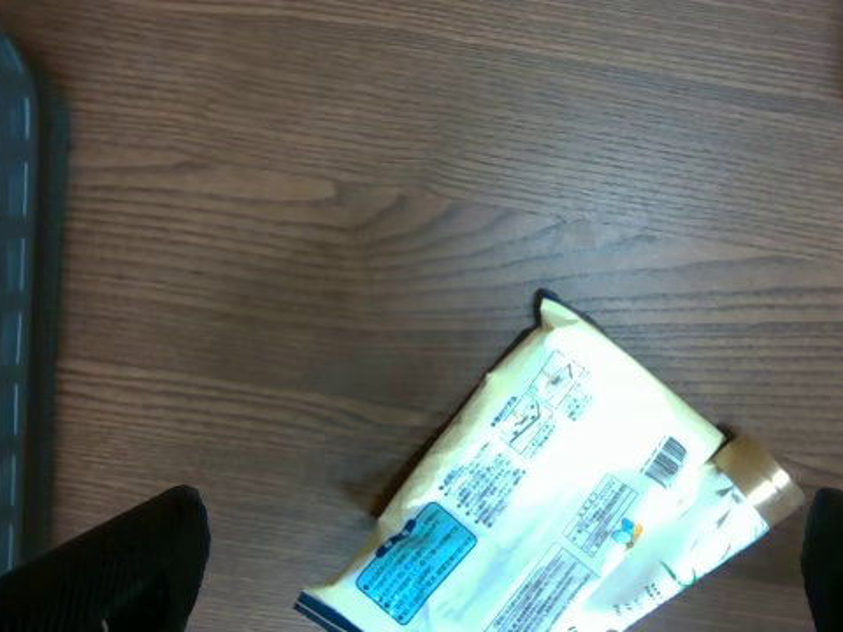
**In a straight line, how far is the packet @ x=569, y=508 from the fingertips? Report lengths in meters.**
0.227

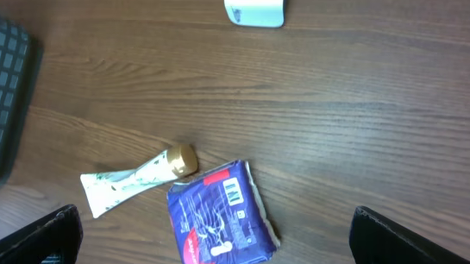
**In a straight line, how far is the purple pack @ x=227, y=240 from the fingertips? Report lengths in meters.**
0.287

